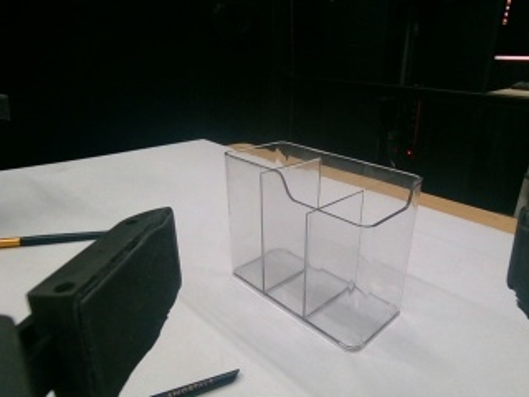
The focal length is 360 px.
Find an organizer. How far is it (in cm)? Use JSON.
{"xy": [346, 267], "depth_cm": 20.2}
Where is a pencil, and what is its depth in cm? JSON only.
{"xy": [66, 237], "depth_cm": 33.3}
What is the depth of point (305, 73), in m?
1.576
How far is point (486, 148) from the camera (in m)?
1.918
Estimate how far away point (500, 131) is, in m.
1.867
